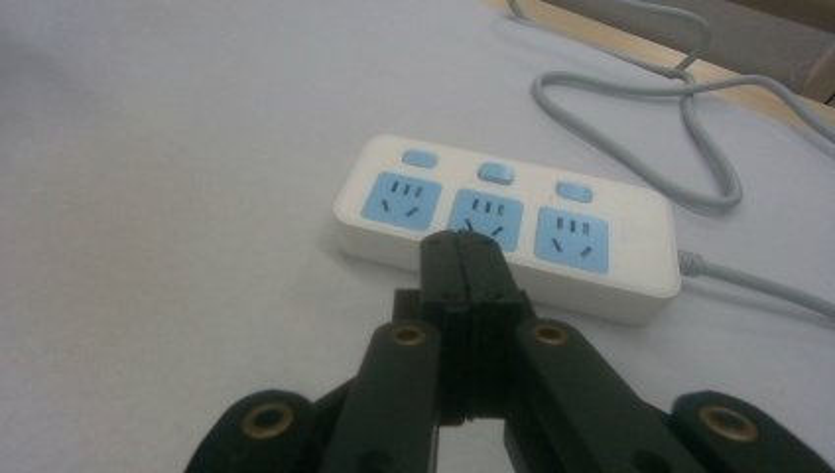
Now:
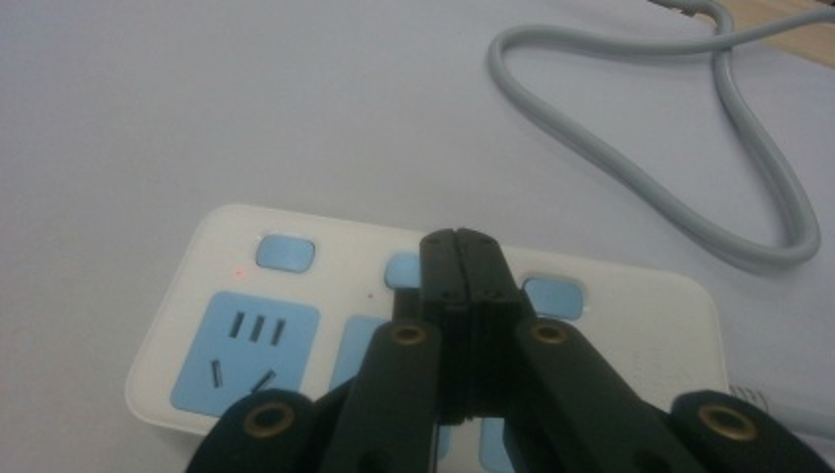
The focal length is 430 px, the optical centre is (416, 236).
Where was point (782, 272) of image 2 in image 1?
[721, 216]
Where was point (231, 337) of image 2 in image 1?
[392, 192]
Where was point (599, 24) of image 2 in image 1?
[605, 76]
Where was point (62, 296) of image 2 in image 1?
[265, 187]
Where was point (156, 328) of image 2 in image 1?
[349, 184]
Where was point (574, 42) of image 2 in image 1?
[588, 83]
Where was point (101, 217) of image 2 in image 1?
[286, 150]
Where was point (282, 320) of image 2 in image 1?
[421, 187]
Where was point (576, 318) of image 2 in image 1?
[587, 202]
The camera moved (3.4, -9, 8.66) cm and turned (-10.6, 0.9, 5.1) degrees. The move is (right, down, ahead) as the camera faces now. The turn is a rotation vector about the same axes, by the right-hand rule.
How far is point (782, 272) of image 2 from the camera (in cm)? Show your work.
Match in image 1: (721, 216)
Lens distortion: small
Corrected for the turn = (721, 216) rotated by (10.6, -0.9, -5.1) degrees = (714, 108)
Disparity in y = 108 − 272 = -164 px
Pixels from centre = 108 − 236 = -128 px
Depth = (focal length × move down − pixels from centre × move ahead) ÷ disparity = (430 × (-9) − (-128) × 8.66) ÷ (-164) = (-3870 − (-1108.48)) ÷ (-164) = -2761.52 ÷ (-164) = 16.8 cm
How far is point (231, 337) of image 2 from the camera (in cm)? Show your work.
Match in image 1: (392, 192)
Lens distortion: small
Corrected for the turn = (392, 192) rotated by (10.6, -0.9, -5.1) degrees = (377, 112)
Disparity in y = 112 − 337 = -225 px
Pixels from centre = 112 − 236 = -124 px
Depth = (focal length × move down − pixels from centre × move ahead) ÷ disparity = (430 × (-9) − (-124) × 8.66) ÷ (-225) = (-3870 − (-1073.84)) ÷ (-225) = -2796.16 ÷ (-225) = 12.4 cm
